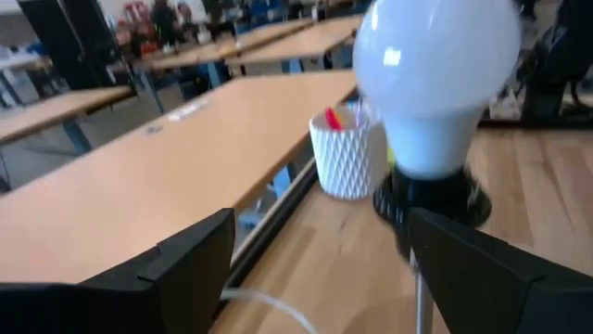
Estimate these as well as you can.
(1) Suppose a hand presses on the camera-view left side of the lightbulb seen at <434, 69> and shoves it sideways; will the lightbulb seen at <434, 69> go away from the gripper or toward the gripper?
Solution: Away from the gripper
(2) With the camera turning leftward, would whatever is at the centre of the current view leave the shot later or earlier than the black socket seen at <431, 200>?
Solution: Later
